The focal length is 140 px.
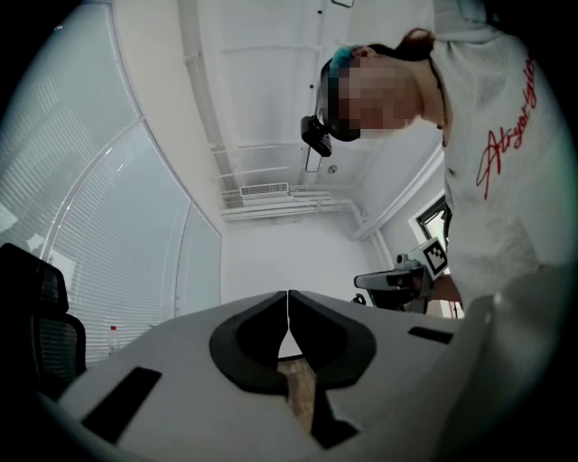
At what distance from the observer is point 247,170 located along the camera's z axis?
254.4cm

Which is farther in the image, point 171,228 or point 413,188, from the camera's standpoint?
point 413,188

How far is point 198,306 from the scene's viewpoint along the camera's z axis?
1317 millimetres

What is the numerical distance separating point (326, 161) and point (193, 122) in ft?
7.75

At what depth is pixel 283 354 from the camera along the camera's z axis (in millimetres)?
1759

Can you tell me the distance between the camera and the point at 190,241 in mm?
1424

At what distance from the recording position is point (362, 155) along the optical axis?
7.910 ft

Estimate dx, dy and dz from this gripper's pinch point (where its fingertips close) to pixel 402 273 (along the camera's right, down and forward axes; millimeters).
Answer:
(188, 25, 77)

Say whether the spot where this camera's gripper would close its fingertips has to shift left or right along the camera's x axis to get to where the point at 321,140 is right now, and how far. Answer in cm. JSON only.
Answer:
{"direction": "right", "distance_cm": 7.2}

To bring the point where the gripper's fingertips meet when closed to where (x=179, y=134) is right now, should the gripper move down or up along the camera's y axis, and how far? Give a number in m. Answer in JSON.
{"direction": "up", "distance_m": 1.144}

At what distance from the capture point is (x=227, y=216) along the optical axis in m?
2.59

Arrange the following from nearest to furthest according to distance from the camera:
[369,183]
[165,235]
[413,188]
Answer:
[165,235] → [413,188] → [369,183]

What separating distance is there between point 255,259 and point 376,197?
9.045ft

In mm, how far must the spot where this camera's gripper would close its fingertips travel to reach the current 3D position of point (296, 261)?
2571

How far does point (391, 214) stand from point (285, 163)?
7.142 ft

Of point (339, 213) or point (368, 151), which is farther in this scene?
point (339, 213)

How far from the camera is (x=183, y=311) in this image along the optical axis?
1041 millimetres

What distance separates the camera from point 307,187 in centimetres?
284.6

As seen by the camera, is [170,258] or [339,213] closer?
[170,258]

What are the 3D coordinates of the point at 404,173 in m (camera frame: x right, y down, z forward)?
(1.931, -0.918, 1.773)

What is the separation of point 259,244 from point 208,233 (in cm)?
106.4

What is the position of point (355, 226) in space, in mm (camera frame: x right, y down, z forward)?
(1652, -61, 3154)

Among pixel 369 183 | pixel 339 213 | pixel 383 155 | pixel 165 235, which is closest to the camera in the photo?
pixel 165 235

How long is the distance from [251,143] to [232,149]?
1.130ft

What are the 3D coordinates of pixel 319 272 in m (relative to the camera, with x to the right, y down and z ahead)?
(0.594, 0.846, 2.521)

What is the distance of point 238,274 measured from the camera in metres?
2.35

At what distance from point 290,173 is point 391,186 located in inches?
79.44
